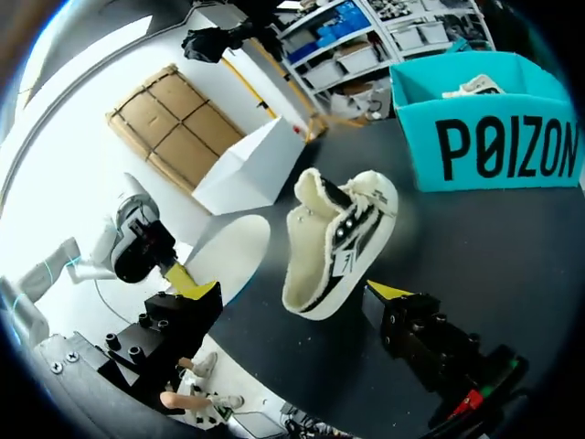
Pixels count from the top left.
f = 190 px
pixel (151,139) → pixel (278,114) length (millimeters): 1599
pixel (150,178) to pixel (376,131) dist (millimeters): 1537
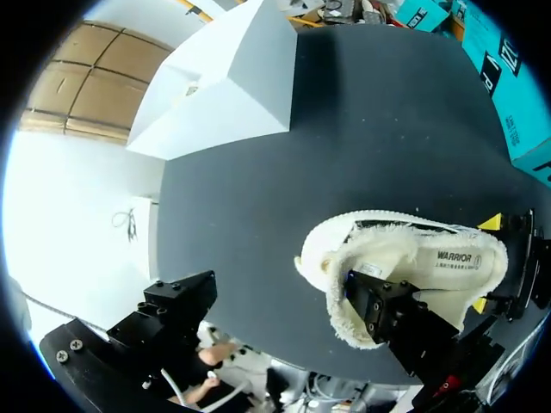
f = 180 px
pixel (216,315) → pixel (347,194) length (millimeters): 331
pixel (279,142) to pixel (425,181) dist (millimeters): 216
